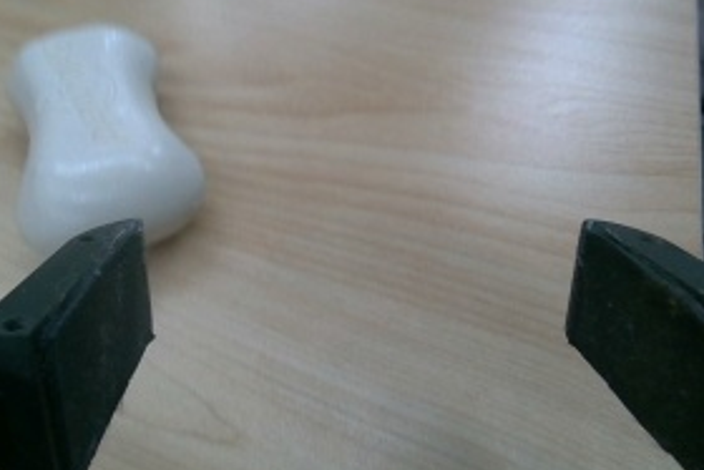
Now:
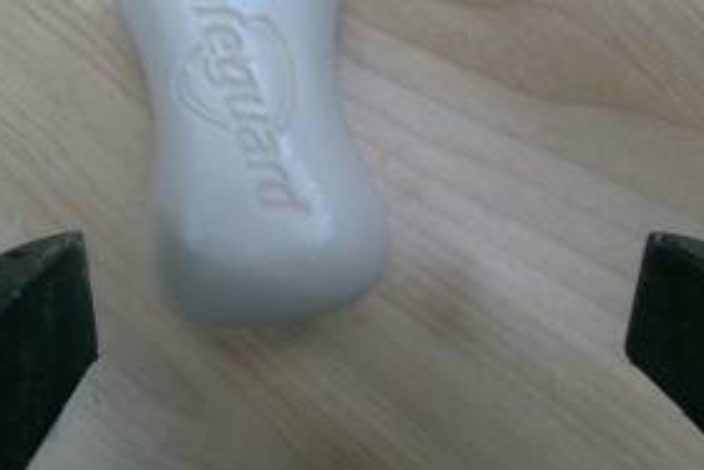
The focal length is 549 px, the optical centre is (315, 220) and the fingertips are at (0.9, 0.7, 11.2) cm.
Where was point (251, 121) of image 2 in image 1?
[87, 104]
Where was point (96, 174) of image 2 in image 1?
out of view
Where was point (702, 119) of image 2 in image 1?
[428, 105]
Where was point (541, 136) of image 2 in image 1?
[322, 134]
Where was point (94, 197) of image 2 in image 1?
out of view
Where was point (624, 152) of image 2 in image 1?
[382, 130]
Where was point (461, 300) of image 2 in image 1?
[287, 235]
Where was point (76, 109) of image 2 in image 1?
out of view
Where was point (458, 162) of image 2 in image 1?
[267, 158]
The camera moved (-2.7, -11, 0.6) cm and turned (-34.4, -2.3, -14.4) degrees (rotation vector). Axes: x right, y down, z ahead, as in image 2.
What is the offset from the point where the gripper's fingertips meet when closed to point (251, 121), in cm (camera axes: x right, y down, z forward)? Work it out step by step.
In image 1: (87, 104)
Lens distortion: small
Corrected for the turn = (87, 104) rotated by (34.4, 2.3, 14.4) degrees = (120, -434)
Parallax in y = -434 − 121 = -555 px
Pixels from centre = -434 − 220 = -654 px
Depth = (focal length × move down − pixels from centre × move ahead) / parallax = (549 × (-11) − (-654) × 0.6) / (-555) = (-6039 − (-392.4)) / (-555) = -5646.6 / (-555) = 10.2 cm
Right of the camera = (x − centre x) × depth / focal length = (251 − 315) × 10.2 / 549 = -1.2 cm
Down from the camera = (y − centre y) × depth / focal length = (121 − 220) × 10.2 / 549 = -1.8 cm
Offset = (right, down, depth) − fingertips = (-1.2, -1.8, 10.2) − (0.9, 0.7, 11.2) = (-2.1, -2.5, -1.0) cm
Would closing now pinch that exact spot? no
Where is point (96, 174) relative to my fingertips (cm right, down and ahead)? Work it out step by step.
In image 1: out of view, so can't triangulate
Depth ≈ 13.1 cm
Right of the camera = (x − centre x) × depth / focal length = (96 − 315) × 13.1 / 549 = -5.2 cm
Down from the camera = (y − centre y) × depth / focal length = (174 − 220) × 13.1 / 549 = -1.1 cm
Offset = (right, down, depth) − fingertips = (-5.2, -1.1, 13.1) − (0.9, 0.7, 11.2) = (-6.1, -1.8, 1.9) cm
Would closing now pinch that exact spot? no
